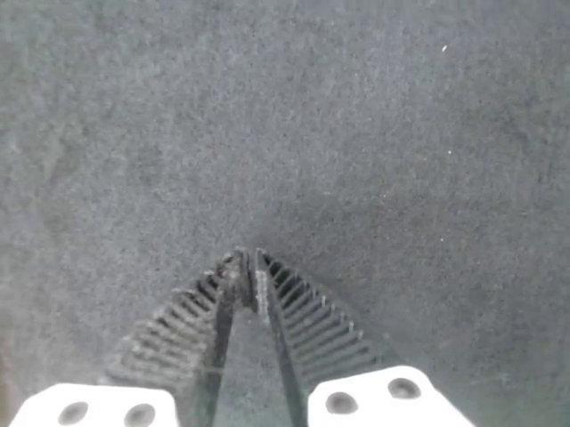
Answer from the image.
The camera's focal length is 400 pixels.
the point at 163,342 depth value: 0.085 meters
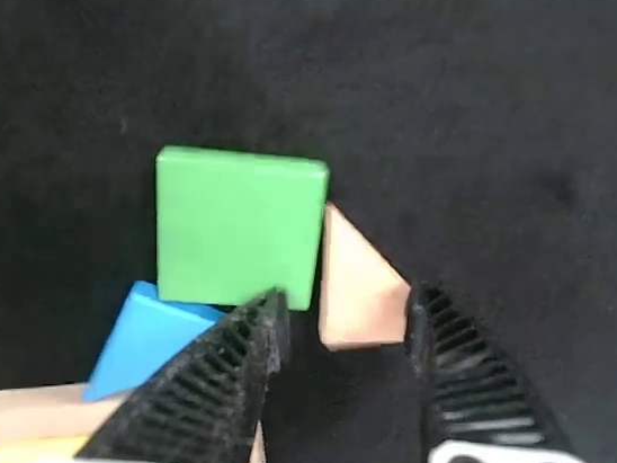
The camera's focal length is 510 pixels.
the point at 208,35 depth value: 0.119 meters
